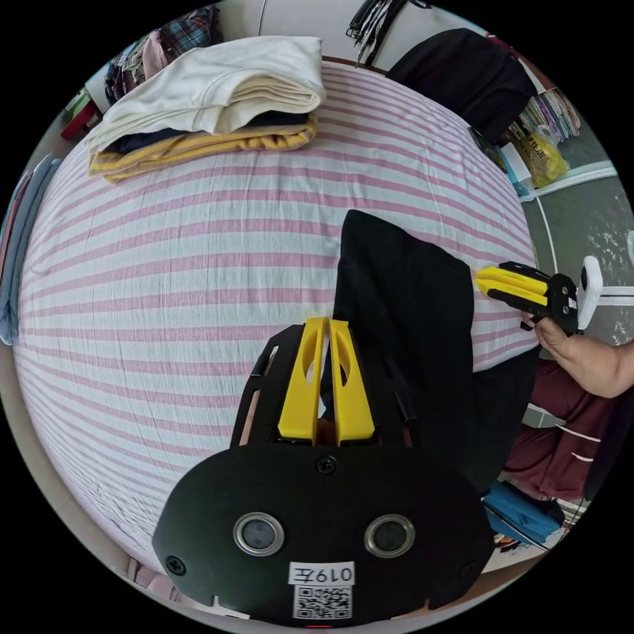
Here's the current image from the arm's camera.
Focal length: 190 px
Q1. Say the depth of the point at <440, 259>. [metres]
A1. About 0.257 metres

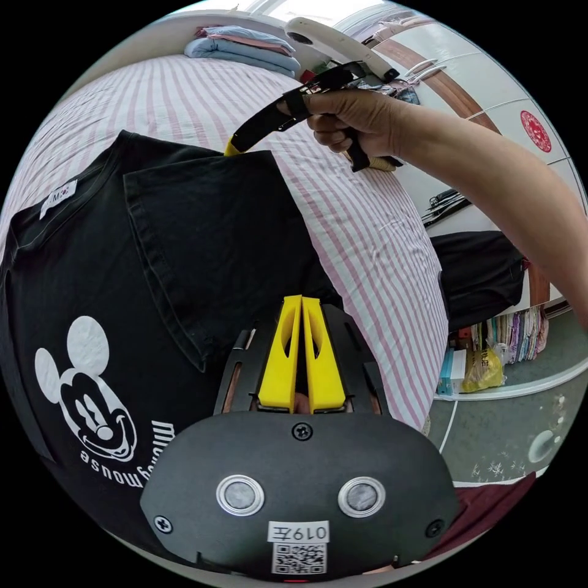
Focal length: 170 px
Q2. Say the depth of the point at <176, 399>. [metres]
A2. About 0.126 metres

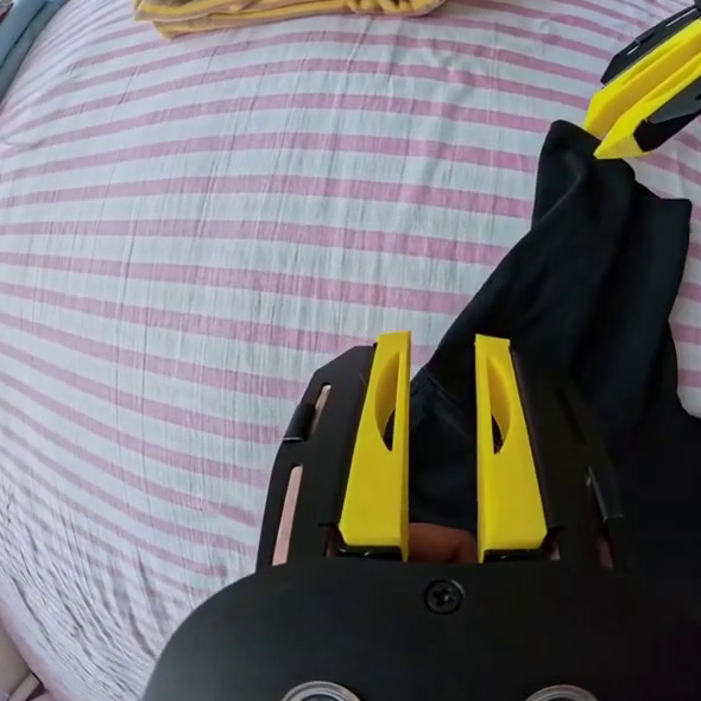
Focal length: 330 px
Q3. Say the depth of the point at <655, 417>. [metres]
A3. About 0.213 metres

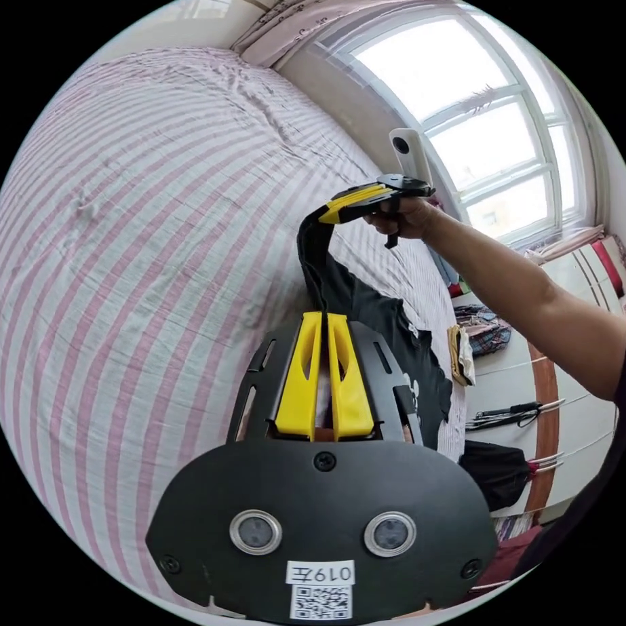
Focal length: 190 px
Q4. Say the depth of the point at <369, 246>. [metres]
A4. About 0.622 metres

